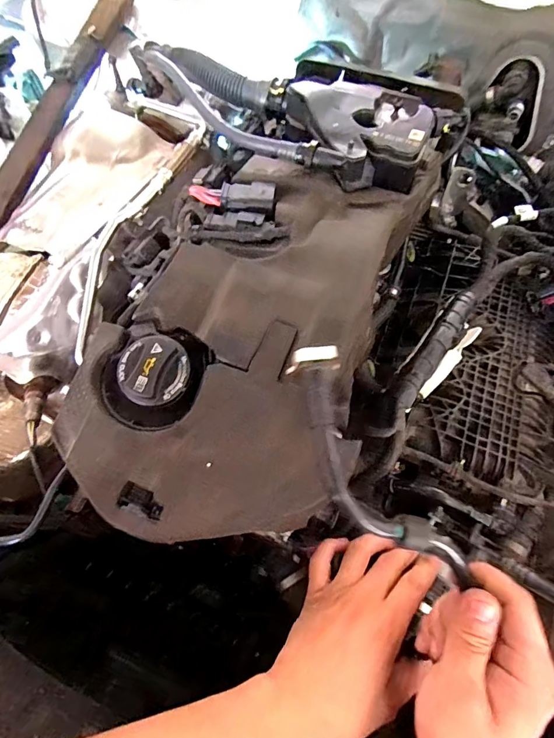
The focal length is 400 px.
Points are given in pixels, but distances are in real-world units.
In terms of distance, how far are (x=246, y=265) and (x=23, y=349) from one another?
22.4 centimetres

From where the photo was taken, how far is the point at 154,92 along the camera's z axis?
1.659 ft

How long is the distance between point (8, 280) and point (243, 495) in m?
0.31

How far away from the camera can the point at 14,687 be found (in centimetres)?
33.6

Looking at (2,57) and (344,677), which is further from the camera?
(2,57)

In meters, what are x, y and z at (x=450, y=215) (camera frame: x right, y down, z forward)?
(0.252, -0.222, 0.580)

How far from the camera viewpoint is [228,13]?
2.096ft

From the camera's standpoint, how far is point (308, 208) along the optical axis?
373 mm

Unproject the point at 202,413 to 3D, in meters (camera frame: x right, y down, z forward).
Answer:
(-0.057, 0.034, 0.304)

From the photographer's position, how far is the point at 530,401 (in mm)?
424

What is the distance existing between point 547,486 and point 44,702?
485mm

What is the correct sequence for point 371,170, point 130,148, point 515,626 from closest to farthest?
point 515,626 → point 371,170 → point 130,148

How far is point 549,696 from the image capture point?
0.693 ft

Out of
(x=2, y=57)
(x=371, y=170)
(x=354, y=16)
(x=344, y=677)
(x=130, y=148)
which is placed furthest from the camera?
(x=354, y=16)

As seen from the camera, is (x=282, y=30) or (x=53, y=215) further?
(x=282, y=30)

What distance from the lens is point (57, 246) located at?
1.257 ft

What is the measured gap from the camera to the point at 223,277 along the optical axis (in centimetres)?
34.0

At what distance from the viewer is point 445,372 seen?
0.37m

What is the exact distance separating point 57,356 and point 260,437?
0.24 m

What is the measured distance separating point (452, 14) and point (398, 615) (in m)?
0.78

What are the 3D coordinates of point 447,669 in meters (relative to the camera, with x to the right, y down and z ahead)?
(0.095, 0.168, 0.223)

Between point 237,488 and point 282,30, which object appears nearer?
point 237,488

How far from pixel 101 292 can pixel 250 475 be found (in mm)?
255
